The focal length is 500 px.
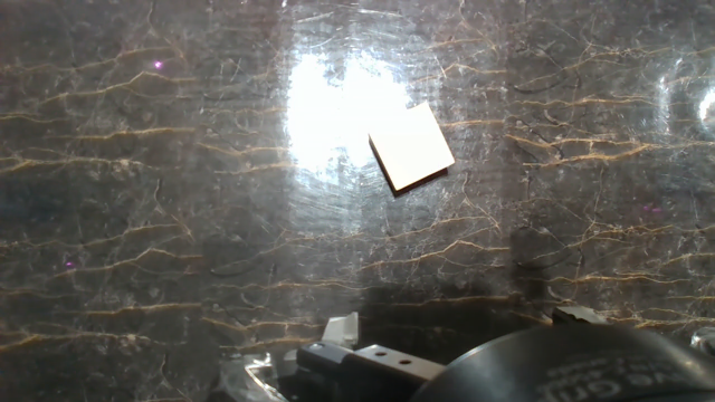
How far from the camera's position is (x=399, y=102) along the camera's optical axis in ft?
1.387

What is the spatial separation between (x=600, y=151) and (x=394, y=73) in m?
0.183

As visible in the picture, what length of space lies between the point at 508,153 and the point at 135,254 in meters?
0.324

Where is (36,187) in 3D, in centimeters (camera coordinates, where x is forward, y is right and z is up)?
(42.5, -27.5, 1.5)

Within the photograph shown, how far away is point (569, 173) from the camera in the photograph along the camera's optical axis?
0.423m

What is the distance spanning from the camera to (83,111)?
42.3 cm

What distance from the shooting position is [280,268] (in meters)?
0.427

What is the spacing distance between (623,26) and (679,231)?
0.177 metres

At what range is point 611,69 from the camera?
1.382 feet

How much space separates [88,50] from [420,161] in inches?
11.46

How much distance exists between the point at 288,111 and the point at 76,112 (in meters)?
0.177

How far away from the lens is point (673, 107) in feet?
1.384

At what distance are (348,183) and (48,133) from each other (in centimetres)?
25.3

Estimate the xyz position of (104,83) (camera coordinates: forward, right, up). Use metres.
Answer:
(0.423, -0.217, 0.101)

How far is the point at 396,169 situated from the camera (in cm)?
37.5

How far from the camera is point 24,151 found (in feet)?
1.392

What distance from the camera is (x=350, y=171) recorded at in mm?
425

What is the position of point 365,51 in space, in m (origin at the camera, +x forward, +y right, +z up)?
(0.422, 0.001, 0.127)
